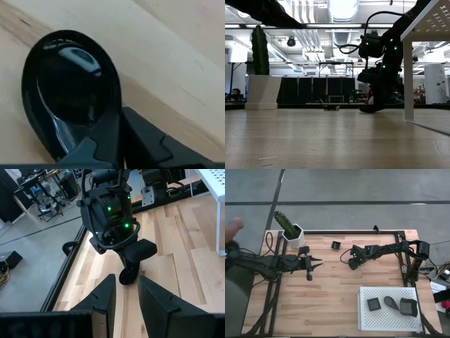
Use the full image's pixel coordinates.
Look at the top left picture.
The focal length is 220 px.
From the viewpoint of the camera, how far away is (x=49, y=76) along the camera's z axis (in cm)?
11.3

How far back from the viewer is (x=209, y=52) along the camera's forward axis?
4.47 inches

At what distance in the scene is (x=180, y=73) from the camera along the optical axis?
11.5cm

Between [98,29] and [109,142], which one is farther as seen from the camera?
[98,29]

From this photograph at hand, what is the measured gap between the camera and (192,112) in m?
0.12

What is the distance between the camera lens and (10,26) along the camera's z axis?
0.392 feet

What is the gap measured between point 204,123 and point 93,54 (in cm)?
6.7

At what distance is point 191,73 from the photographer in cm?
11.4

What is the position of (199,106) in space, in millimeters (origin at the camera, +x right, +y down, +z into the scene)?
(44, 11, 115)

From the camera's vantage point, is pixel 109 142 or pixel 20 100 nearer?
pixel 109 142

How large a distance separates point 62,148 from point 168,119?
0.06 m

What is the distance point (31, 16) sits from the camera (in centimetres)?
11.9

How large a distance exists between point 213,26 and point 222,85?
30 millimetres

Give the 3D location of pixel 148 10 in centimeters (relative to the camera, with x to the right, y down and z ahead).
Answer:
(1.8, -3.9, 11.5)

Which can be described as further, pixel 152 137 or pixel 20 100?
pixel 20 100

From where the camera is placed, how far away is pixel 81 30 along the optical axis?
0.12 m
